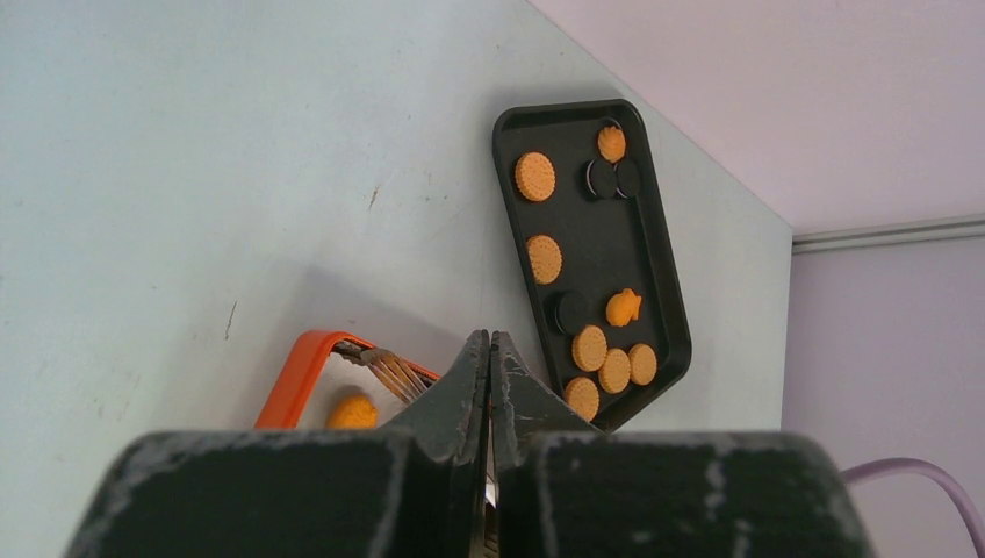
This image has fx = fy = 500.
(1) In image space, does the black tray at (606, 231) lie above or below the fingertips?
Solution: In the image, the black tray at (606, 231) is above the fingertips.
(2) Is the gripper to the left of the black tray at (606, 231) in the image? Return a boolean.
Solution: True
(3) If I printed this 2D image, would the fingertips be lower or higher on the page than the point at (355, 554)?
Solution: In the 2D image, the fingertips appear higher than the point at (355, 554).
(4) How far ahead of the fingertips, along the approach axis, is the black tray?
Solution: 32.6 cm along the approach axis.
